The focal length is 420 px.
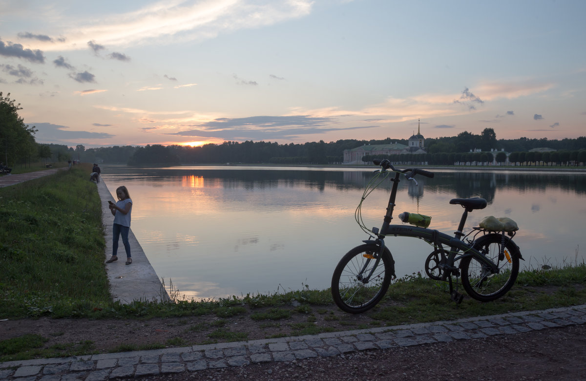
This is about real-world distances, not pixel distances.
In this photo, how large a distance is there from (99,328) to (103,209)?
1595 centimetres

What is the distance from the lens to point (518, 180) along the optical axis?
46438 millimetres

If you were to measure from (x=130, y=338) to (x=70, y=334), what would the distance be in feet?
2.21

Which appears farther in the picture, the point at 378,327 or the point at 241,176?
the point at 241,176

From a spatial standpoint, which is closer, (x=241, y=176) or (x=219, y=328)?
(x=219, y=328)

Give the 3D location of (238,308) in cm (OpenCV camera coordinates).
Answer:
(-69, 149, 531)

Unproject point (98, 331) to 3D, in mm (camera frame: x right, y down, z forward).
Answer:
(-2125, 1544, 4598)

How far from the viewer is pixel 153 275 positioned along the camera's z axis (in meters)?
8.55

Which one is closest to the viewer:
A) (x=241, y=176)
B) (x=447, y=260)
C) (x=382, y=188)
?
(x=447, y=260)

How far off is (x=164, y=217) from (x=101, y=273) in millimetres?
10221

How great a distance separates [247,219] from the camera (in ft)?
57.2

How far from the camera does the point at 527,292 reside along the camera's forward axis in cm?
610

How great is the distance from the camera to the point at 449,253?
5.46m

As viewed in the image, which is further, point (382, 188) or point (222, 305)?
point (382, 188)

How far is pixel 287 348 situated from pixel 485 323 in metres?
2.40

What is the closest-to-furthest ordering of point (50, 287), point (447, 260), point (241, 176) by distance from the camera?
point (447, 260) < point (50, 287) < point (241, 176)

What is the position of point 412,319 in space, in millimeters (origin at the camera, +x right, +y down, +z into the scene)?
(1413, 1523, 4984)

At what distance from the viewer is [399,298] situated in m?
5.79

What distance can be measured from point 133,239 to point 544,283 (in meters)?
10.6

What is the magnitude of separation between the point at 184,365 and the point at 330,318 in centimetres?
191

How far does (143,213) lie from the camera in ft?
64.5

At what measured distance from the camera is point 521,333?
4562 mm

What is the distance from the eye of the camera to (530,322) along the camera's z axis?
4.88 metres
